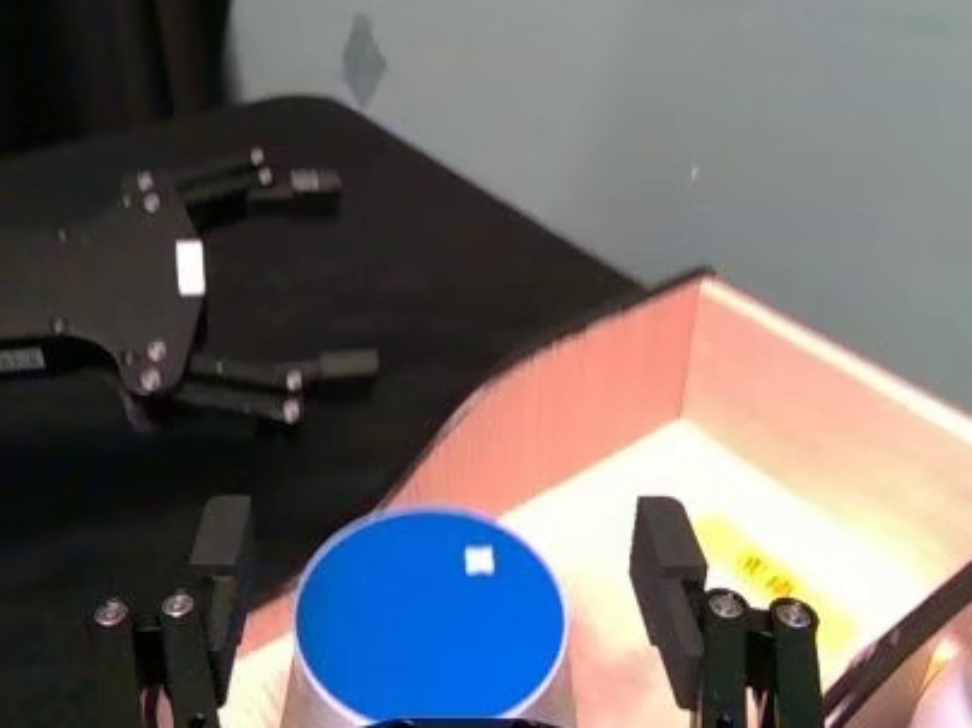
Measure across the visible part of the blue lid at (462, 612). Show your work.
True size ≈ 5.2 cm
Edges: (294, 620), (562, 608)
Size in pixels = √((562 − 294)² + (620 − 608)²) = 268 px
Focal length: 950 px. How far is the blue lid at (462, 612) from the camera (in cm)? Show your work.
Depth = focal length × true size / size in pixels = 950 × 5.2 / 268 = 18.4 cm
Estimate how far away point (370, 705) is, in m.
0.167
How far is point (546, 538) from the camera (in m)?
0.273
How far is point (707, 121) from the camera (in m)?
0.472
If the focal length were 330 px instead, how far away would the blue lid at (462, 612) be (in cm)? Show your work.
Depth = focal length × true size / size in pixels = 330 × 5.2 / 268 = 6.4 cm
